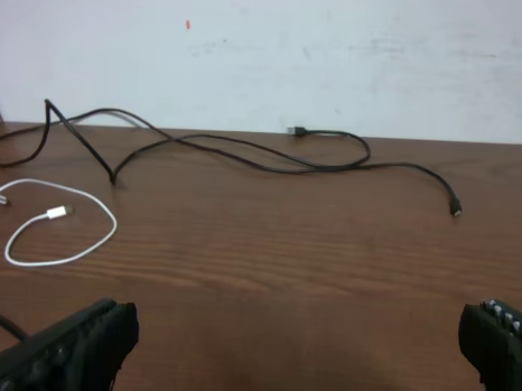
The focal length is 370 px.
Query: remaining fingertip advance to the small plug at <64, 210>? Reply in plain English.
Result: 284 millimeters in the pointing direction.
Query: is the small plug at <64, 210> left of the jaws
Result: Yes.
